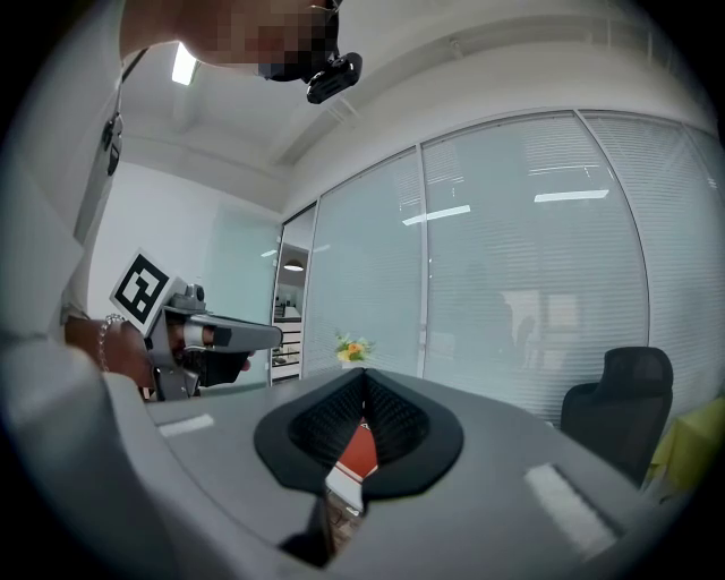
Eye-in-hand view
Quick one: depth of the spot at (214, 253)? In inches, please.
Roughly 65.6 in.
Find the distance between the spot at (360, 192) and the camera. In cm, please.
Estimated at 132.7 cm.
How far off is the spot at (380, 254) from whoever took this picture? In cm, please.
Approximately 109.2 cm.
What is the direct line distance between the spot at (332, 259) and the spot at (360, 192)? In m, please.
Roughly 0.620 m in a straight line.
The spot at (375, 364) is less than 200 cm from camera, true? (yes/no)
yes
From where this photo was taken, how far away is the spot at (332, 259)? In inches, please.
It's about 55.3 in away.
